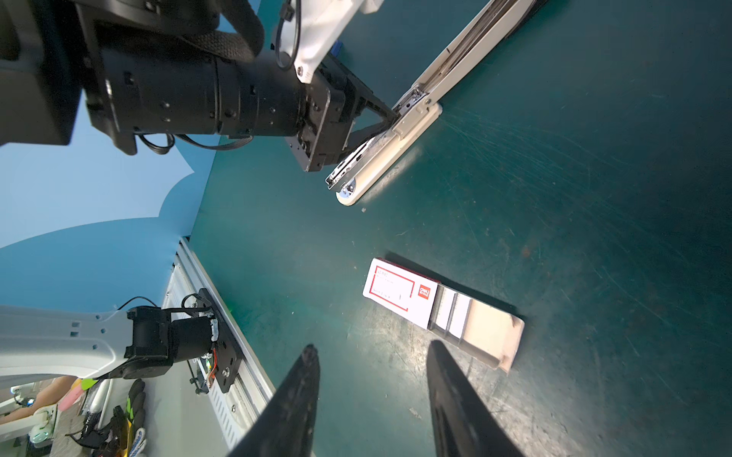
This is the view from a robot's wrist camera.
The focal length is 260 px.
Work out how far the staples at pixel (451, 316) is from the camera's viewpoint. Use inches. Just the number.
8.5
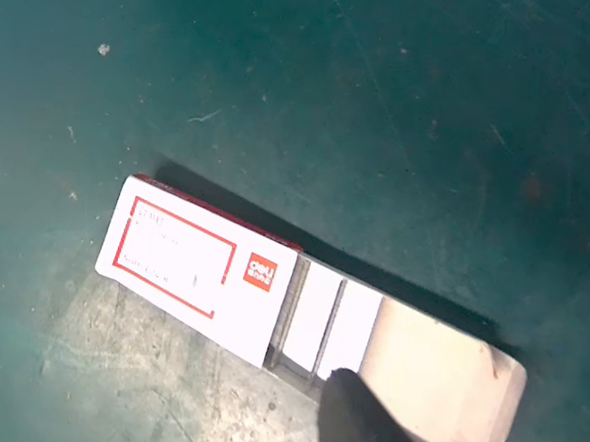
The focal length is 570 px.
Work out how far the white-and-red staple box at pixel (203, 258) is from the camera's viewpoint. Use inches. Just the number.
8.3
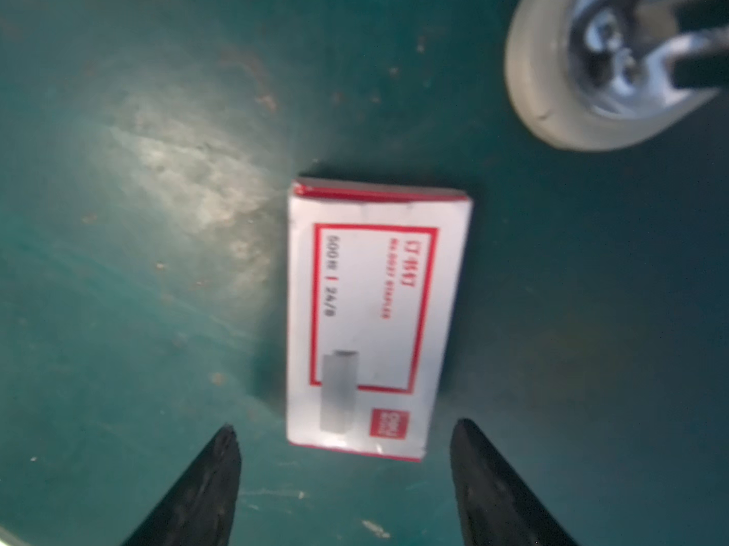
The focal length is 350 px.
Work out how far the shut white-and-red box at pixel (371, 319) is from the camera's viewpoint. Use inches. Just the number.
3.3
